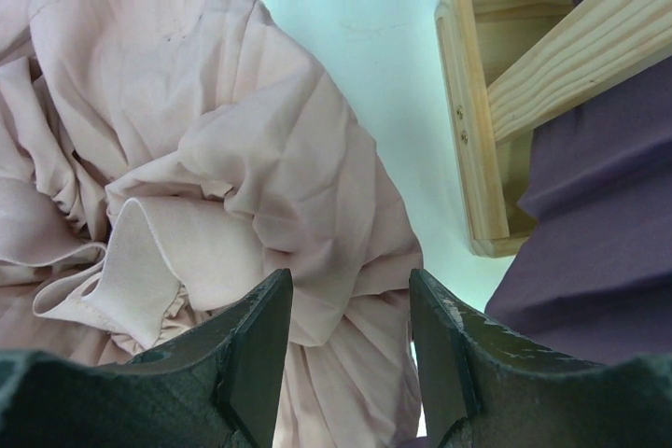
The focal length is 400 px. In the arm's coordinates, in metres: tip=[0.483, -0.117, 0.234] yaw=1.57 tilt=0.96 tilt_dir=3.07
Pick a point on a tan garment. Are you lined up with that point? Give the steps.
Tan garment: at (155, 123)
Where the gripper would land if it went straight down: (346, 273)
Offset right in the image ≈ -0.082 m
Offset up in the image ≈ 0.064 m
Image right, in the arm's axes = (cos(yaw), sin(yaw)) = (cos(1.57), sin(1.57)) = (0.001, 1.000)
Image up, in the arm's axes = (-sin(yaw), cos(yaw)) = (-1.000, 0.001)
Move = offset right × image right + offset up × image up = -0.082 × (0.001, 1.000) + 0.064 × (-1.000, 0.001) = (-0.064, -0.082) m
Goal = tip + move = (0.483, -0.117) + (-0.064, -0.082) = (0.419, -0.199) m
Length of the move = √((-0.064)² + (-0.082)²) = 0.104 m
Lined up (within 0.02 m)? 0.104 ≥ 0.02, so no
